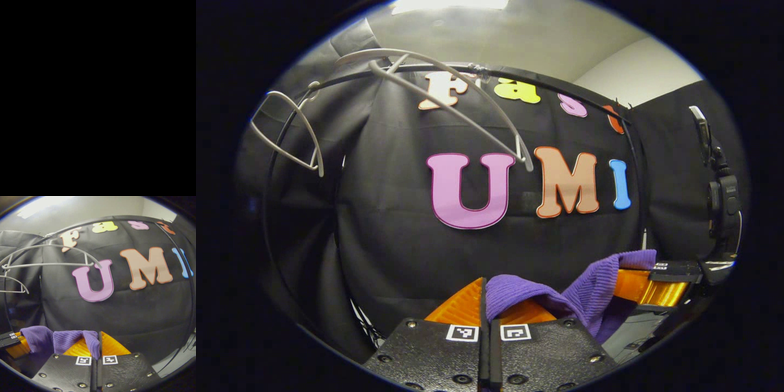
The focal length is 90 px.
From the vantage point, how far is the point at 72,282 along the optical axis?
0.613m

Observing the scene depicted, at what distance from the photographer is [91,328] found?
55.9 cm

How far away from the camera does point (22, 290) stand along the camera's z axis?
1.568ft

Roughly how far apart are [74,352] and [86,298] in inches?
20.42

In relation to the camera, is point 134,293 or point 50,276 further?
point 50,276

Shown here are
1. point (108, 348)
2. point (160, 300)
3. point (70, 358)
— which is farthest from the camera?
point (160, 300)

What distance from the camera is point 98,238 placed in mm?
580

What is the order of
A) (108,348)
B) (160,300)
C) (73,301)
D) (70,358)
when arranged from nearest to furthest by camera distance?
(70,358), (108,348), (160,300), (73,301)

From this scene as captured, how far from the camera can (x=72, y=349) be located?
0.272 ft

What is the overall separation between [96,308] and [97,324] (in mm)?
121

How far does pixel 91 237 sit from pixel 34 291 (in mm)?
704

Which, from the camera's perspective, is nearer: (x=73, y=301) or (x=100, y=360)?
(x=100, y=360)

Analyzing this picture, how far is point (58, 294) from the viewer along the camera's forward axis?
626mm

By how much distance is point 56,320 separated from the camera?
2.027 feet

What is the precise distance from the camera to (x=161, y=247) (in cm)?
44.6

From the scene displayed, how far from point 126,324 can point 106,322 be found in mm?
132

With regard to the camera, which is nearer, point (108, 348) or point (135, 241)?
point (108, 348)

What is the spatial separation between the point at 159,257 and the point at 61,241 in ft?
2.880

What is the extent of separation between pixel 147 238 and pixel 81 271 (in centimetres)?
62.7

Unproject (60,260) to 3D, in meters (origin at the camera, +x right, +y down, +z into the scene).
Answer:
(-0.322, -0.333, 0.662)

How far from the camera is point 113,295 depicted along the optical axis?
54.8 centimetres

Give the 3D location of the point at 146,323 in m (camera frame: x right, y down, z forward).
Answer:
(0.318, 0.216, 0.479)

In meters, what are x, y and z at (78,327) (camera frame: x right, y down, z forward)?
(-0.146, 0.278, 0.583)
